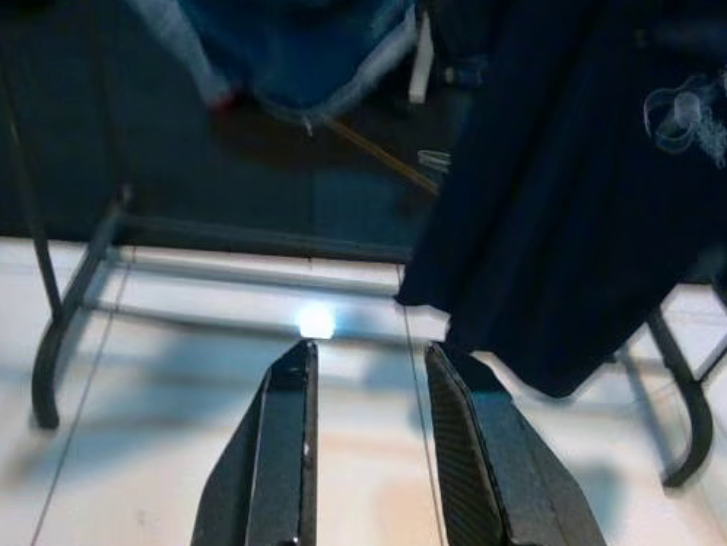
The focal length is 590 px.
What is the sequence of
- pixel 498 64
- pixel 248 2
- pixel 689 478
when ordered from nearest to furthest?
pixel 248 2 → pixel 498 64 → pixel 689 478

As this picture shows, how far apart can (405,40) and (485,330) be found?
36.0 cm

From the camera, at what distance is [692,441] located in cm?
89.4

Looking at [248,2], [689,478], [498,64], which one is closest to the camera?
[248,2]

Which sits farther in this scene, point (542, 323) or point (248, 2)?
point (542, 323)

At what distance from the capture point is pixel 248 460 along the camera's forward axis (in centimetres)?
7.6

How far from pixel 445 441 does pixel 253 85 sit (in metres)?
0.52

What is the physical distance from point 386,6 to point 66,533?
2.380 feet

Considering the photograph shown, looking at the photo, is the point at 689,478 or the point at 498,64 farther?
the point at 689,478

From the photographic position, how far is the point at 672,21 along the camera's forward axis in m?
0.55

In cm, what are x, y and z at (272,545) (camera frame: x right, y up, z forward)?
(-1.0, -3.1, 6.6)

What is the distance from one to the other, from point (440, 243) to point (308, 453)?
70.1 centimetres

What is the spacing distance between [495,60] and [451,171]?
0.13m

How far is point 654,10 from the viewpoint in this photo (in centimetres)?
55.3

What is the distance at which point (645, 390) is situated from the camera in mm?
1024

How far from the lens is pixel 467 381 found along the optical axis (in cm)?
9.3

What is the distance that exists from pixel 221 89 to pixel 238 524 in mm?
545

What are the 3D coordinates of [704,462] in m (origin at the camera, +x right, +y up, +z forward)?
(0.490, -0.273, 0.879)

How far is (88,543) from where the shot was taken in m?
0.71

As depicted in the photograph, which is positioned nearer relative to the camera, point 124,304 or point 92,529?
point 92,529

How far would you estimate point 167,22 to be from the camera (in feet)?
1.54

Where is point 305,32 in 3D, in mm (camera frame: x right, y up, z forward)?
(-53, 221, 542)

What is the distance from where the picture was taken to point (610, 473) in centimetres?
90.0
